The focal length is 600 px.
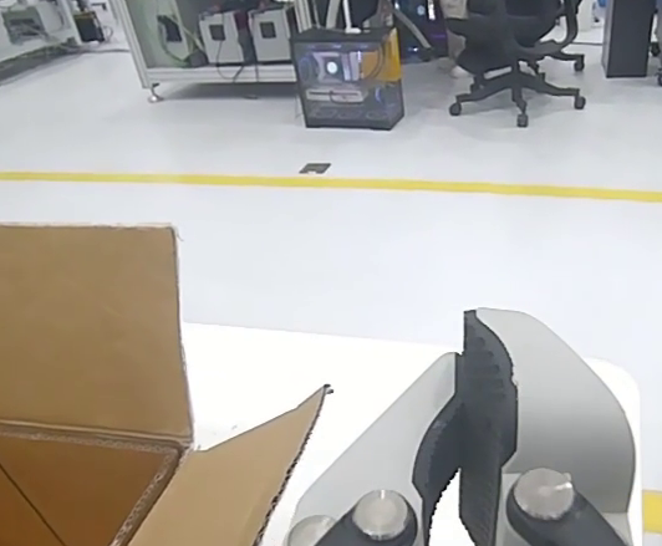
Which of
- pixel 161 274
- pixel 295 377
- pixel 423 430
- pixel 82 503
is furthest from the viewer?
pixel 295 377

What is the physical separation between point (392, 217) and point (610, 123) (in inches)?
48.51

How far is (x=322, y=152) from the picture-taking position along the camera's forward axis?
2805 mm

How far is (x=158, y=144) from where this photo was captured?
3200 millimetres

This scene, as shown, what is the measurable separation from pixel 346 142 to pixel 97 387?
101.78 inches

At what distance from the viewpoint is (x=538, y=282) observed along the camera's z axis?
1.714m

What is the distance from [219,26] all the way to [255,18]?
0.215 metres

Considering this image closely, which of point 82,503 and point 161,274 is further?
point 82,503

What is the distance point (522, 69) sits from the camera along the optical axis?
2853 mm

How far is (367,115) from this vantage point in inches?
116.21

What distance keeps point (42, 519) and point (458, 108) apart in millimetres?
2773

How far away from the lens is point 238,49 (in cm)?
350.0

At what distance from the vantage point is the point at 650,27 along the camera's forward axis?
3.085 metres

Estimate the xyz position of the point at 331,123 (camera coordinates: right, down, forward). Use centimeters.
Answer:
(-0.5, -68.8, 303.2)

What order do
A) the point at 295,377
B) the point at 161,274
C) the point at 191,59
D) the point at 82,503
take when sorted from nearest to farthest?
the point at 161,274 < the point at 82,503 < the point at 295,377 < the point at 191,59

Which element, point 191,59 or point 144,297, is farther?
point 191,59

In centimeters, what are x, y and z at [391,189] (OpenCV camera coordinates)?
(21.8, -30.9, 239.1)

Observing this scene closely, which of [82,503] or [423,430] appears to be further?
[82,503]

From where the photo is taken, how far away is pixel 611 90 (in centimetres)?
301.7

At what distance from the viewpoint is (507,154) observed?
2505 millimetres

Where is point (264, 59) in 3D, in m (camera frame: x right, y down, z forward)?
(-0.348, -1.099, 3.468)

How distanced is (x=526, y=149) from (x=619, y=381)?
84.87 inches

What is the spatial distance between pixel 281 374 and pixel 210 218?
1.855 meters
